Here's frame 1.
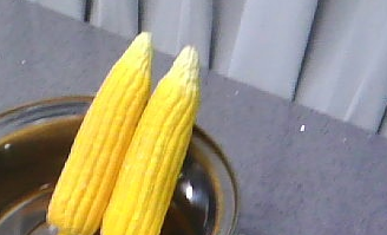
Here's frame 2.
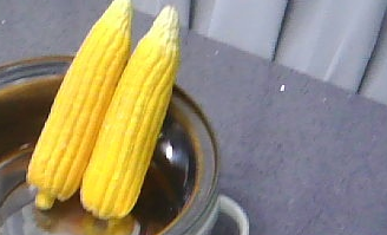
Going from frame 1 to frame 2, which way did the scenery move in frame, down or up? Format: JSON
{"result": "up"}
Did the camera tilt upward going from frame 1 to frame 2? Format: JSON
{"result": "no"}
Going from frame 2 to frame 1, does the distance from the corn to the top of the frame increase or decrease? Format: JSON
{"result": "increase"}
